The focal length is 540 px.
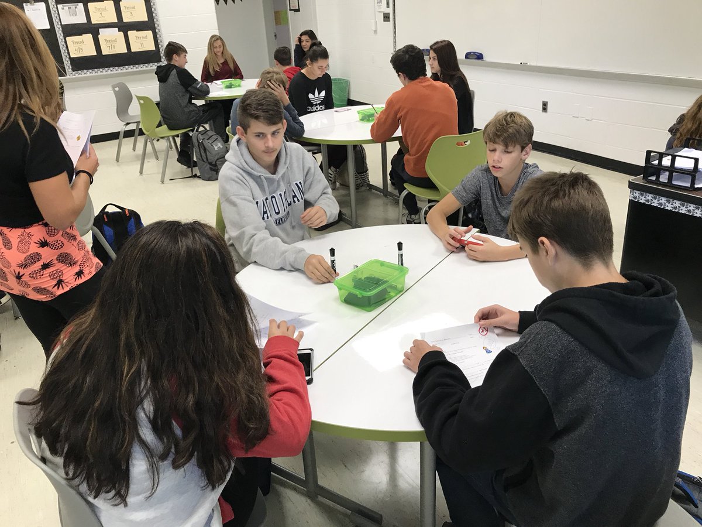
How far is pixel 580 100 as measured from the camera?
4.79 metres

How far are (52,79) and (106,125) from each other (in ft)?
19.7

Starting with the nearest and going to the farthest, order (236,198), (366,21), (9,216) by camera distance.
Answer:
(9,216), (236,198), (366,21)

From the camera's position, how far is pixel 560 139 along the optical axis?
5.12 meters

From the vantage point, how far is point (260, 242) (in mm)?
1811

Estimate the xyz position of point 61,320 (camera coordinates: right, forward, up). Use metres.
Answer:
(-1.01, 1.88, -0.20)

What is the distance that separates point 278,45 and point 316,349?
28.0 feet

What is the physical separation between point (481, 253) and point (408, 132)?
5.72ft

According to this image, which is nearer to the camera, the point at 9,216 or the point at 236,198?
the point at 9,216

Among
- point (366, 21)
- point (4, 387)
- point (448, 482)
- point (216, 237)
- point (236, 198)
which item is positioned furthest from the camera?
point (366, 21)

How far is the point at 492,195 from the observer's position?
218 cm

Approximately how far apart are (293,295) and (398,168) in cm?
213

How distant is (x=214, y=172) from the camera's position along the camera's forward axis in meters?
5.21

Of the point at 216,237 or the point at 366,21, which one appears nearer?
the point at 216,237

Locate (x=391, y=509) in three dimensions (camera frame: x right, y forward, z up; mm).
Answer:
(130, 1745, -796)

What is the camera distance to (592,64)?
4.54 m

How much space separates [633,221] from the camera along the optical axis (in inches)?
98.3

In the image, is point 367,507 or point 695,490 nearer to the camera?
point 695,490

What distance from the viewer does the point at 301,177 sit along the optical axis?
7.25 feet

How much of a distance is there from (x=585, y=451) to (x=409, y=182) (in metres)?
2.63

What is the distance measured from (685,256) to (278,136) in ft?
6.00

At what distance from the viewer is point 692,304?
238 cm

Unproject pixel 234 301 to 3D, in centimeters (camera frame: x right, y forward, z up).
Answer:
(-21, 97, -7)
